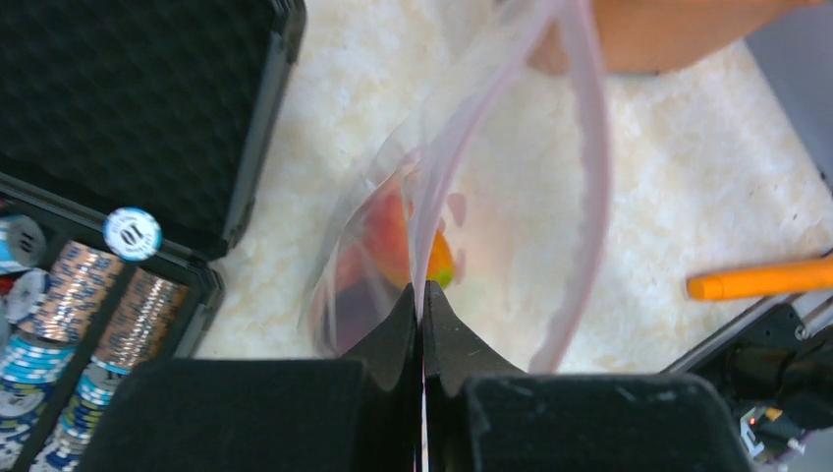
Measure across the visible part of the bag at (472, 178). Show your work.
Physical size ≈ 27.0 cm
Edge pixels: (363, 170), (609, 190)
Apparent size = sqrt((609 - 363)^2 + (190 - 170)^2) = 247 px
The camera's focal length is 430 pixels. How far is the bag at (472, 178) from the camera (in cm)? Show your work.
Depth = focal length * physical size / apparent size = 430 * 27.0 / 247 = 47.0 cm
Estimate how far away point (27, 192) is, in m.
0.313
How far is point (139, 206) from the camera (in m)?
0.330
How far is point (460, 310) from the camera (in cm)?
41.5
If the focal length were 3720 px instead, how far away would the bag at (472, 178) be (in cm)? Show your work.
Depth = focal length * physical size / apparent size = 3720 * 27.0 / 247 = 406.6 cm
